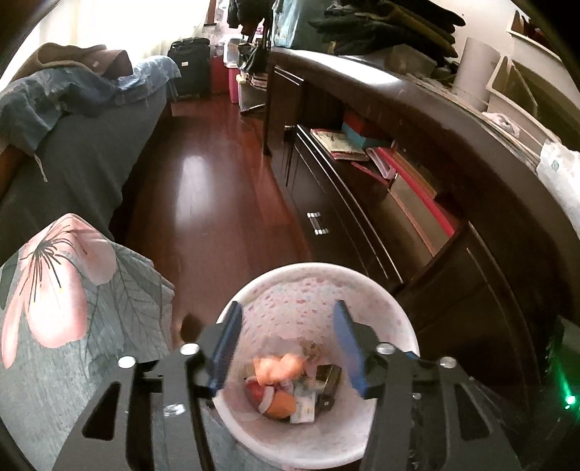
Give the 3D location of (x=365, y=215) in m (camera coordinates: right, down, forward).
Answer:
(0.153, -0.066, 0.411)

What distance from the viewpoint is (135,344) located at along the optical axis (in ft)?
0.587

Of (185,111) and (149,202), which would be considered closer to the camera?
(149,202)

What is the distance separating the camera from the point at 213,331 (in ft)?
0.285

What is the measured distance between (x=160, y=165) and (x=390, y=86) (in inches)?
48.94

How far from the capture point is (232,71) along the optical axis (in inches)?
58.32

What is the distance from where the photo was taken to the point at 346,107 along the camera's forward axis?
58.9 cm

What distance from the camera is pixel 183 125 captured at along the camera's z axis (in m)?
1.410

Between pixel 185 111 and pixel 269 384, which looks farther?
pixel 185 111

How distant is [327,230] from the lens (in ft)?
1.867

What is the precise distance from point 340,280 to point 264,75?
146.6 cm

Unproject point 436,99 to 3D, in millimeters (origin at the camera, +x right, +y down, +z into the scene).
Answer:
(185, -185, 179)

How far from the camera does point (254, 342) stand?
33.5 centimetres

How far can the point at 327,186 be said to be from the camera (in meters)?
0.529

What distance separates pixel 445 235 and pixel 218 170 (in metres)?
1.076

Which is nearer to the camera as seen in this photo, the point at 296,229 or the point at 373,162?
the point at 373,162

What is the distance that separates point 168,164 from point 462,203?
1.327 m

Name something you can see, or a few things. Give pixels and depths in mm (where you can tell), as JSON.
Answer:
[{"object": "dark wood floor", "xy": [203, 188], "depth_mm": 989}, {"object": "white wastebasket", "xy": [381, 293], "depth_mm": 234}, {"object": "dark cabinet", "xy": [363, 225], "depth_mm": 416}, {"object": "floral bedspread", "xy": [73, 297]}]
